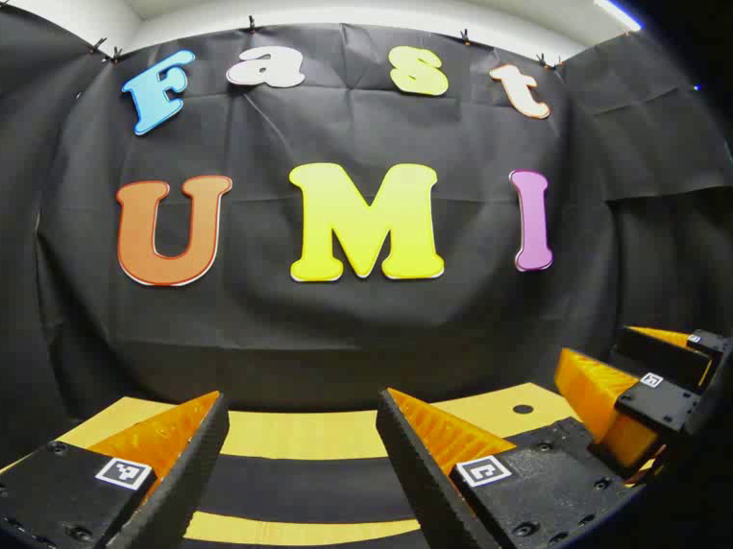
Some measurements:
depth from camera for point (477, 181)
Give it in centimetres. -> 71.2 cm
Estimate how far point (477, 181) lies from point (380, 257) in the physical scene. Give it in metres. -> 0.345 m
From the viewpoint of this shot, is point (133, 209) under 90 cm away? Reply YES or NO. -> YES
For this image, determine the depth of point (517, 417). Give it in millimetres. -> 594 mm
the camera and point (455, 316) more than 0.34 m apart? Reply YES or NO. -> YES
